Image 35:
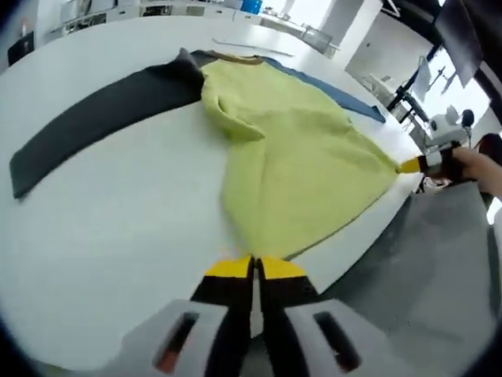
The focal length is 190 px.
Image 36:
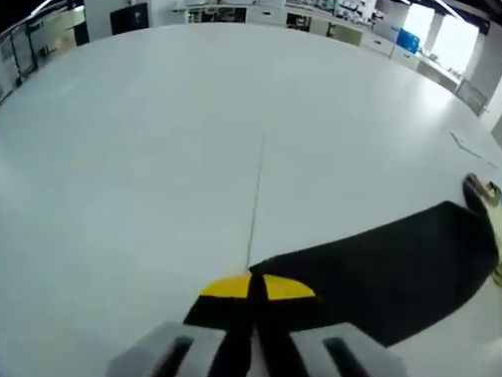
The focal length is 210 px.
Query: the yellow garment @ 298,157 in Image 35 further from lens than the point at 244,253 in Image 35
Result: Yes.
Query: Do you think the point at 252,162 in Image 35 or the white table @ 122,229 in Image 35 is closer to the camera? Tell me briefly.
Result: The white table @ 122,229 in Image 35, I think.
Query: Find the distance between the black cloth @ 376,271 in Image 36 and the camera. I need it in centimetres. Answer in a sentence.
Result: I'd estimate 14.2 centimeters.
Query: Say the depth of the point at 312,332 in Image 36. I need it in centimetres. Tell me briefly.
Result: About 6.1 centimeters from the camera.
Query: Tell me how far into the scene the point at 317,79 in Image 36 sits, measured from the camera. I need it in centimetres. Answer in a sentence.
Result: It's about 33.7 centimeters away.
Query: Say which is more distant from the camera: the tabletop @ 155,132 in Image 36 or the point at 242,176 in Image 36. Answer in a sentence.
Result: The tabletop @ 155,132 in Image 36 is farther.
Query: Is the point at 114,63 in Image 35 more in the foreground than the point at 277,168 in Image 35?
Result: No.
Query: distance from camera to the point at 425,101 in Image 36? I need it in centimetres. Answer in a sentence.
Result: The point at 425,101 in Image 36 sits about 39.8 centimeters away.
